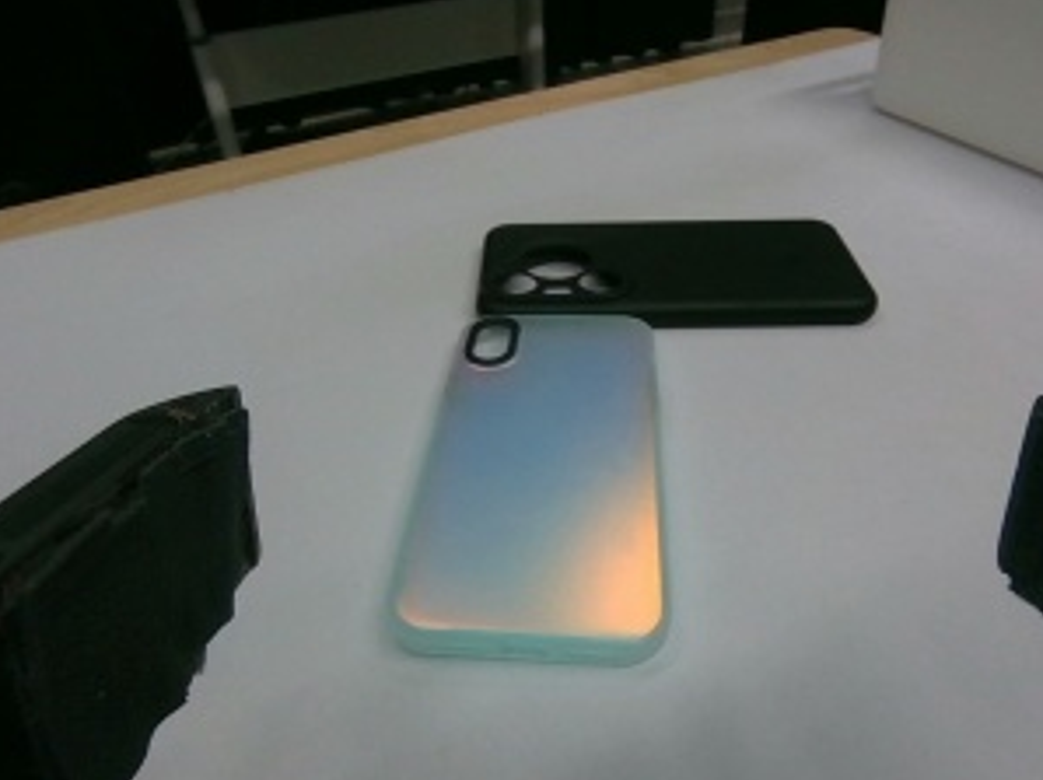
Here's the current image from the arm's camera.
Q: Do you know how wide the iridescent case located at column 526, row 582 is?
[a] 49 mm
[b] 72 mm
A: [b]
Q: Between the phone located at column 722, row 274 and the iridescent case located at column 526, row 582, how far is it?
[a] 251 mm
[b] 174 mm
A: [b]
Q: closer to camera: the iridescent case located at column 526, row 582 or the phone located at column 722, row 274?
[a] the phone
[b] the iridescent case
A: [b]
